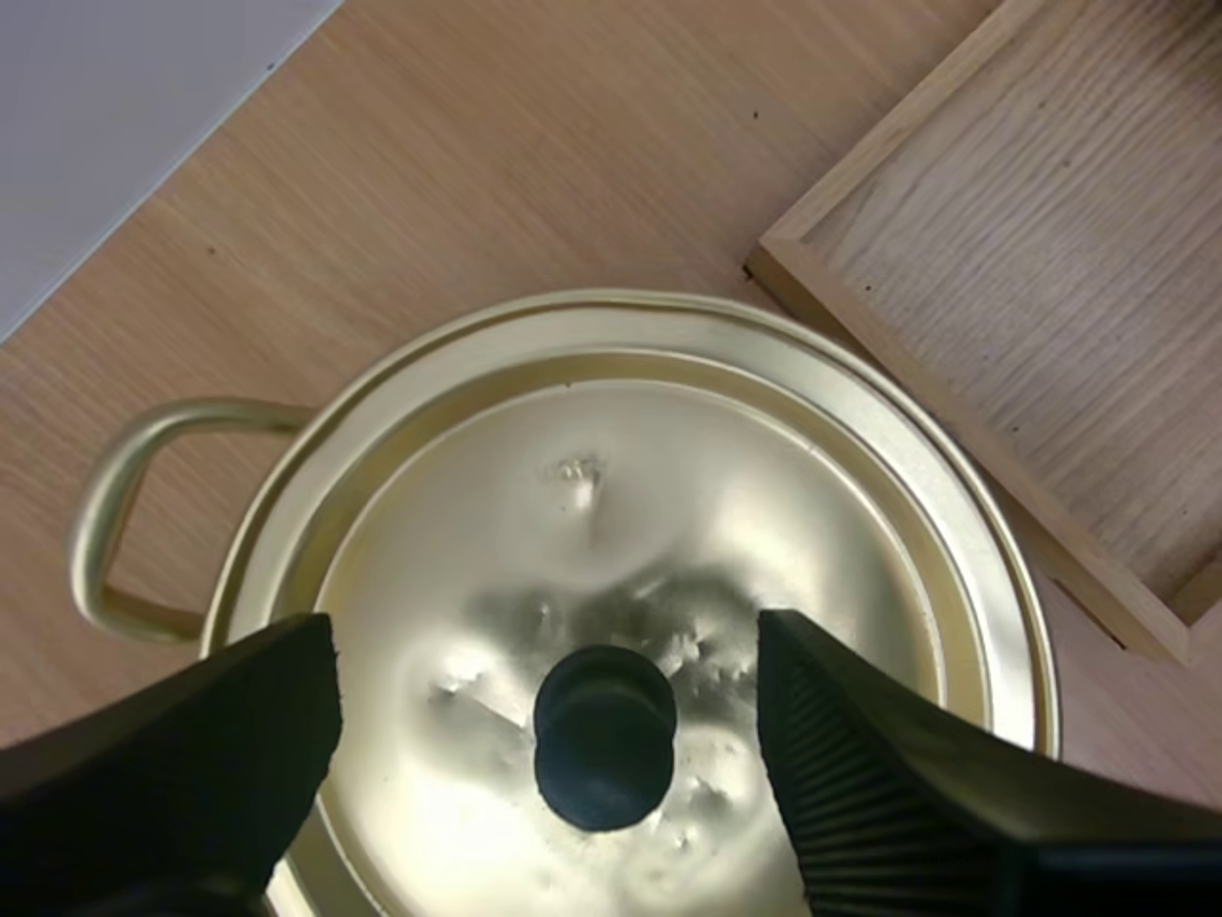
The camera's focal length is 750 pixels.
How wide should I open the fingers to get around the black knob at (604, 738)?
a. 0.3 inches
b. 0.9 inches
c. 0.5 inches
b
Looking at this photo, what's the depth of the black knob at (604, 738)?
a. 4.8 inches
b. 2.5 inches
a
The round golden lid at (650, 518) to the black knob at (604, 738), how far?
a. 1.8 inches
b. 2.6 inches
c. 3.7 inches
a
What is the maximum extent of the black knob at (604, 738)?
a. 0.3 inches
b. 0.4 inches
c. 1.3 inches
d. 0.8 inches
c
